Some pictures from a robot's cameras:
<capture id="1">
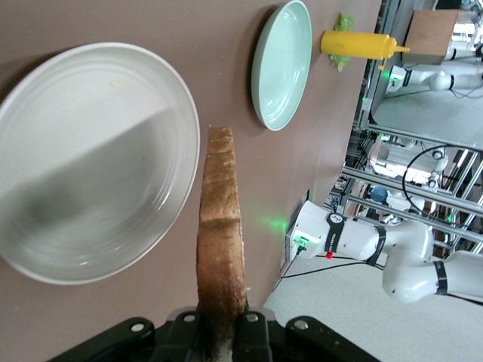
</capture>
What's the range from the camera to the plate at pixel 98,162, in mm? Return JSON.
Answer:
{"estimate_mm": 247}
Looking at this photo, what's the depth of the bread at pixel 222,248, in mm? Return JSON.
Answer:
{"estimate_mm": 110}
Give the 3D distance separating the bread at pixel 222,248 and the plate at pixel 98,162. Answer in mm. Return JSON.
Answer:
{"estimate_mm": 185}
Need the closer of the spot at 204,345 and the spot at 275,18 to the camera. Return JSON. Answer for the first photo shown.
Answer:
{"estimate": "spot at 204,345"}
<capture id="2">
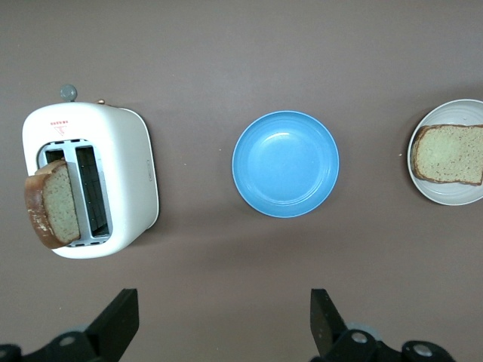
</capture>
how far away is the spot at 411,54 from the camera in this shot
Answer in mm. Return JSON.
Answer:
{"estimate_mm": 535}
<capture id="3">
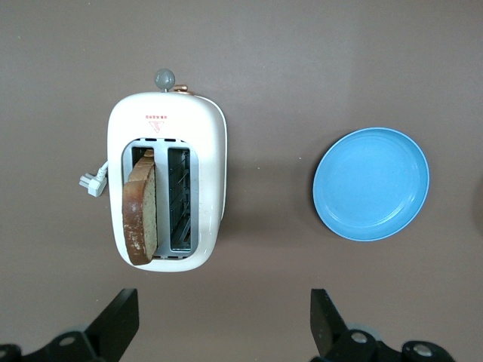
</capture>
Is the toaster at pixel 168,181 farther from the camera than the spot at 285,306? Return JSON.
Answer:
{"estimate": false}
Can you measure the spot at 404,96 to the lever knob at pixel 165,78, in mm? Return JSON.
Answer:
{"estimate_mm": 386}
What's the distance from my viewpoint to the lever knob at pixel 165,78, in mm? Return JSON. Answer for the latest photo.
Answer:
{"estimate_mm": 336}
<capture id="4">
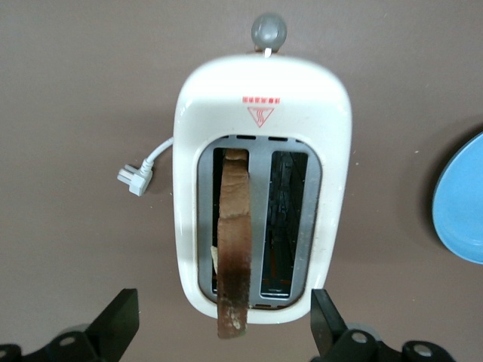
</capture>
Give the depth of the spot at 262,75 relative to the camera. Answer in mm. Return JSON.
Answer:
{"estimate_mm": 185}
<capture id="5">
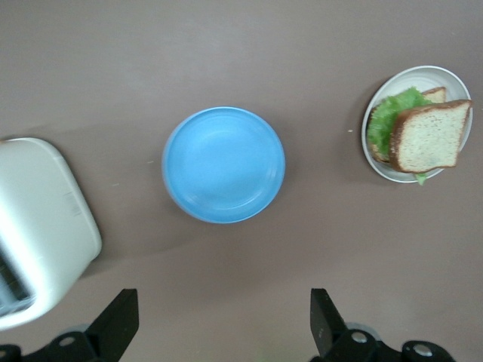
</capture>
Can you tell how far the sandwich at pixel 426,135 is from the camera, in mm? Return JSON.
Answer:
{"estimate_mm": 460}
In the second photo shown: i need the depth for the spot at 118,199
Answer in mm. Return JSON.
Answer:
{"estimate_mm": 407}
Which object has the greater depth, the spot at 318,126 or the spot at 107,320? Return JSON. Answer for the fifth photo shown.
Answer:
{"estimate": "spot at 318,126"}
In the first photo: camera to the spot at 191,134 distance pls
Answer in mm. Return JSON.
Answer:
{"estimate_mm": 322}
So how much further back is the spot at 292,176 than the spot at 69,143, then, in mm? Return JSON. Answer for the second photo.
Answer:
{"estimate_mm": 165}
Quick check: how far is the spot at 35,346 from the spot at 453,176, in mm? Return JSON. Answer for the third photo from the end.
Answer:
{"estimate_mm": 862}
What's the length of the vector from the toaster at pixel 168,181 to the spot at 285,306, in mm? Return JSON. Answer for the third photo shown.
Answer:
{"estimate_mm": 369}
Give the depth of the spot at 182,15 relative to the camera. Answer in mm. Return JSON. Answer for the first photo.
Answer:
{"estimate_mm": 288}
